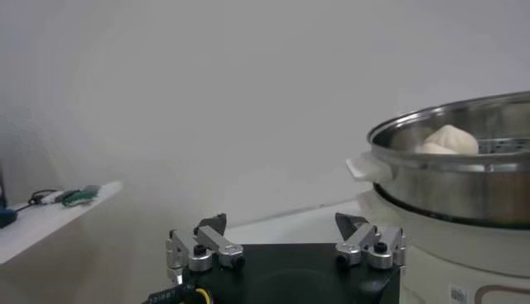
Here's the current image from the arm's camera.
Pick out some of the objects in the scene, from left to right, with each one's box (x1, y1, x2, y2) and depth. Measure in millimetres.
1. dark blue object: [0, 209, 17, 228], 451 mm
2. black cable: [15, 189, 58, 212], 554 mm
3. green object: [60, 185, 100, 207], 492 mm
4. white electric cooker: [347, 92, 530, 304], 261 mm
5. metal steamer pot: [348, 92, 530, 229], 239 mm
6. white steamed bun: [421, 143, 457, 154], 393 mm

